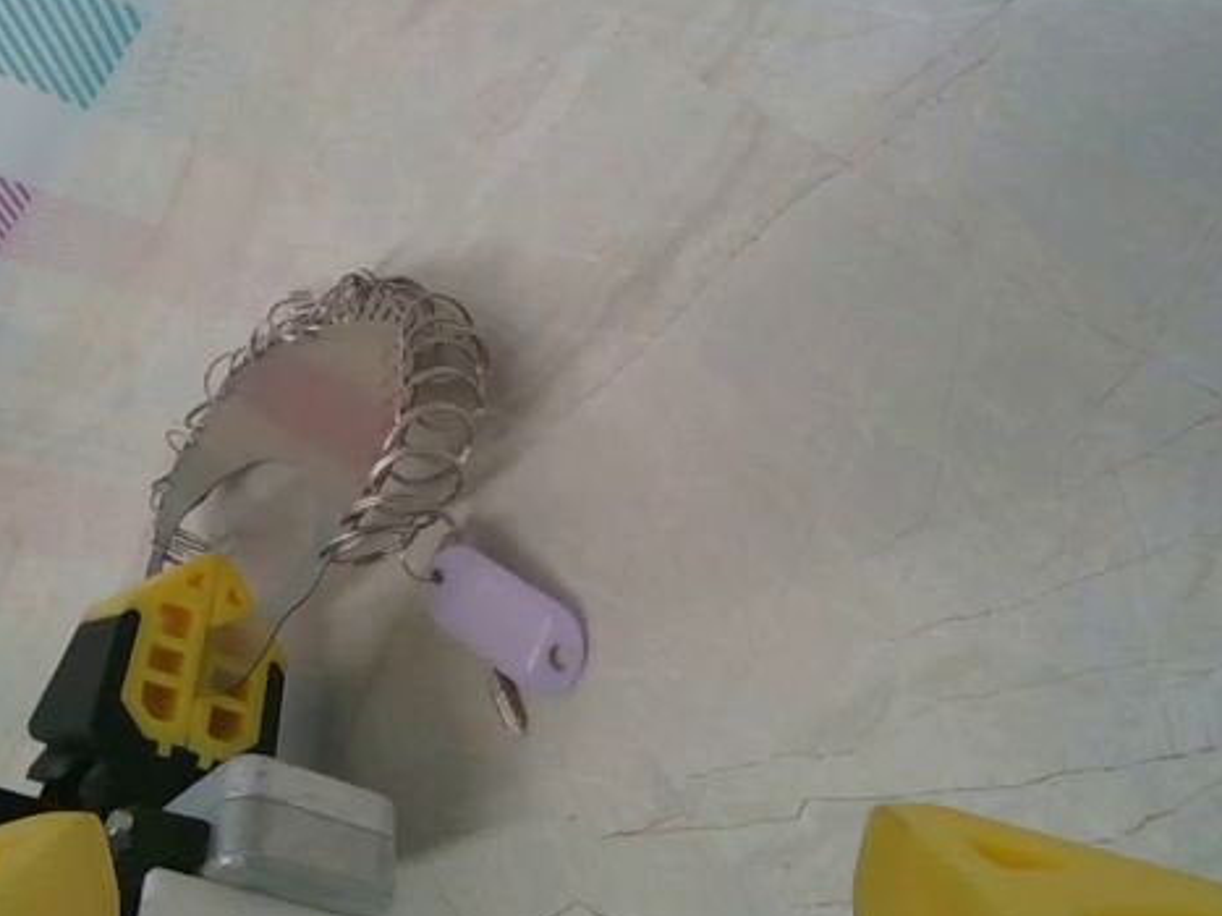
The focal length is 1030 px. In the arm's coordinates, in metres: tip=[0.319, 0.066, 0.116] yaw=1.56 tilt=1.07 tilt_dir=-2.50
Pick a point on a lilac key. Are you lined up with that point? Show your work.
Lilac key: pixel (508, 613)
Spot straight below the gripper: (991, 833)
Error right in the image ≈ -0.102 m
Error up in the image ≈ 0.049 m
Image right, in the arm's axes = (cos(yaw), sin(yaw)) = (cos(1.56), sin(1.56)) = (0.011, 1.000)
Image up, in the arm's axes = (-sin(yaw), cos(yaw)) = (-1.000, 0.011)
Move = error right × image right + error up × image up = -0.102 × (0.011, 1.000) + 0.049 × (-1.000, 0.011) = (-0.050, -0.101) m
New position = tip + move = (0.319, 0.066) + (-0.050, -0.101) = (0.269, -0.035) m
Distance to move = √((-0.050)² + (-0.101)²) = 0.113 m
Lined up (within 0.02 m)? 0.113 ≥ 0.02, so no
